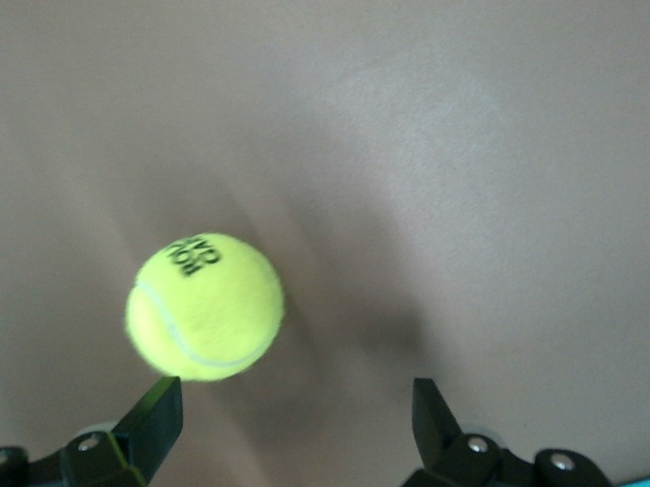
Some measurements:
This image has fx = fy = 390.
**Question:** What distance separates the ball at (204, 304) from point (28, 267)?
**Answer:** 15 cm.

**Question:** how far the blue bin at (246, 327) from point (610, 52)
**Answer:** Not found.

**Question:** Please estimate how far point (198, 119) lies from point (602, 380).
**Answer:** 25 cm.

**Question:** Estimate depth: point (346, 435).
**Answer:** 22 cm.

